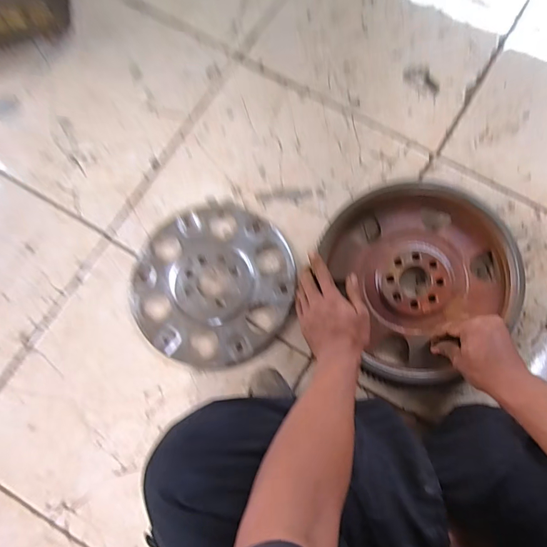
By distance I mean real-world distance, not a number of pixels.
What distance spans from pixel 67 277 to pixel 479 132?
0.745m

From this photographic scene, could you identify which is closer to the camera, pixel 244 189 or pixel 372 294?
pixel 372 294

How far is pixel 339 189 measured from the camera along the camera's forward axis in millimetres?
666

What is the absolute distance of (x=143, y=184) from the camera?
0.735 meters

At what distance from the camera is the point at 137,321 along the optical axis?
65.2cm

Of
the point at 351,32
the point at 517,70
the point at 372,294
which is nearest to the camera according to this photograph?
the point at 372,294

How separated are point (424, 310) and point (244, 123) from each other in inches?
18.14

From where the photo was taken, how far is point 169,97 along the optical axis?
2.540 feet

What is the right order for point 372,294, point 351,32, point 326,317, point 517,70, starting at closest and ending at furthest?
point 326,317 → point 372,294 → point 517,70 → point 351,32

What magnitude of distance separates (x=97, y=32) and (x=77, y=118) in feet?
0.578

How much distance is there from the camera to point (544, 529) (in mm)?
311

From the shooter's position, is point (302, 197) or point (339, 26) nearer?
point (302, 197)

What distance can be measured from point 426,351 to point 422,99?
1.488 feet

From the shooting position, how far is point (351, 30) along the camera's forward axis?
747 millimetres

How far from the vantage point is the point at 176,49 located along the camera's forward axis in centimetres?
79.7

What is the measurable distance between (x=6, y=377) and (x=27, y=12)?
63.0cm

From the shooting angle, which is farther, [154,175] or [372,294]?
[154,175]

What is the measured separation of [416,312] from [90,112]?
67.7cm

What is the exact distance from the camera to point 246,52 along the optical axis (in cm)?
77.7

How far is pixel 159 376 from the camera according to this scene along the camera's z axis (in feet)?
2.025

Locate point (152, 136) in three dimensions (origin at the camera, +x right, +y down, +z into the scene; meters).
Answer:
(-0.204, -0.232, 0.760)

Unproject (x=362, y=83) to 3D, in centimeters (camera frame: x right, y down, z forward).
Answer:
(16.8, -33.2, 71.6)

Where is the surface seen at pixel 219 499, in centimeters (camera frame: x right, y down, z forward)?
(-4.8, 20.7, 32.7)
